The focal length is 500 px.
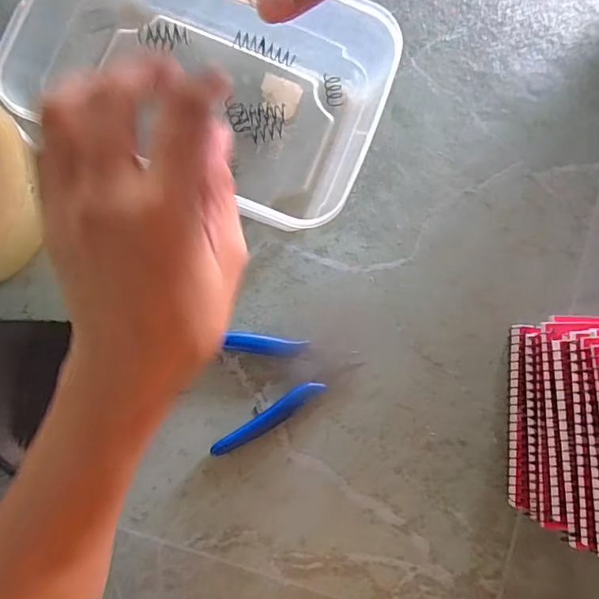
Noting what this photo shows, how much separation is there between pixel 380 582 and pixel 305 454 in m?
0.10

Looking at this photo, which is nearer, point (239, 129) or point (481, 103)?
point (239, 129)

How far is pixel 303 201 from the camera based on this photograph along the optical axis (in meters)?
0.38

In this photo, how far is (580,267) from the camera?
1.317 feet

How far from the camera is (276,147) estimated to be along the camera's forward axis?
0.38 meters

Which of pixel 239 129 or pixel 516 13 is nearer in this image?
pixel 239 129

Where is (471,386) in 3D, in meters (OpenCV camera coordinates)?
(0.128, 0.065, 0.380)

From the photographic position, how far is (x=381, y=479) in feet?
1.20

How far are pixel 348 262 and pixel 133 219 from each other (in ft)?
0.79

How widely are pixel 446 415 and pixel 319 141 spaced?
0.23 metres

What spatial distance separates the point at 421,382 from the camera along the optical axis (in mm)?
377

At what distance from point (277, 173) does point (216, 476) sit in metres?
0.23

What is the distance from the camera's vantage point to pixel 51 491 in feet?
0.66

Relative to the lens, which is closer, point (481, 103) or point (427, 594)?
point (427, 594)

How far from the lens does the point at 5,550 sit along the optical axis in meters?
0.21

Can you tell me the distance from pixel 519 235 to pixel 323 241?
0.507 ft

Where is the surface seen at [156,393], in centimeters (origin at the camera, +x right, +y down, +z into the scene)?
(-5.5, 3.6, 18.8)

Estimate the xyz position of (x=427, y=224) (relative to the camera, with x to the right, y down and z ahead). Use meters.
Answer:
(0.099, -0.058, 0.394)

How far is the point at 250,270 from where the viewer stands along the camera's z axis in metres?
0.37

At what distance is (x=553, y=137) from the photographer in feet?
1.37

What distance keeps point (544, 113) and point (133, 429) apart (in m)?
0.40
